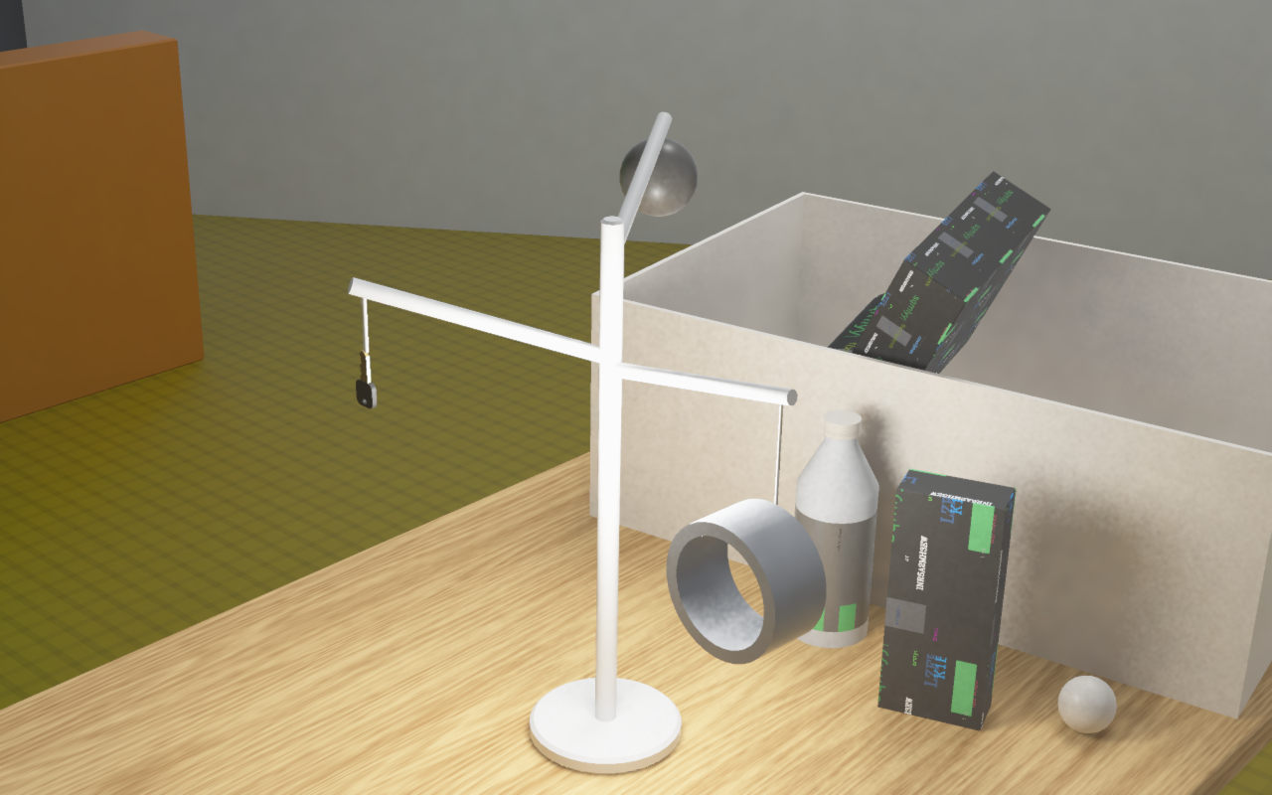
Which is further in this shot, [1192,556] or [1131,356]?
[1131,356]

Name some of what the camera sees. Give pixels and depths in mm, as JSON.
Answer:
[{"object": "key", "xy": [365, 384], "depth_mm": 1136}, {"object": "box", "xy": [945, 597], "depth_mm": 1274}]

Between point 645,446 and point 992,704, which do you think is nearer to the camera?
point 992,704

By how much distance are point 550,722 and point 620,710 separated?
0.055m

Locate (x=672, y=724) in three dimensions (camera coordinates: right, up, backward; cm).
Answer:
(2.7, -24.2, -127.9)

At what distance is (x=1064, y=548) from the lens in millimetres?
1359

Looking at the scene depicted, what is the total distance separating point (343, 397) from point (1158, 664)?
2.324m

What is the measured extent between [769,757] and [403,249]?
3173 mm

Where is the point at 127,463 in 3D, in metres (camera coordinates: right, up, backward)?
(-0.922, -0.120, -3.139)

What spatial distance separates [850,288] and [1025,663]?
1.858ft

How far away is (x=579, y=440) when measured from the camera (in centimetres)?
326.8

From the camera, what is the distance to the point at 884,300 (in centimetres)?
139.0

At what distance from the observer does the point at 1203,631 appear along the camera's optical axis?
4.321ft

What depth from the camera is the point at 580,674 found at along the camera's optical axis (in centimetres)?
136.7

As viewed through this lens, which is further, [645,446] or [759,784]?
[645,446]

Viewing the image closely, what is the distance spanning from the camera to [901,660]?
1307mm

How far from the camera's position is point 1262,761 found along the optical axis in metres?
2.344

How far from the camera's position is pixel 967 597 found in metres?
1.267
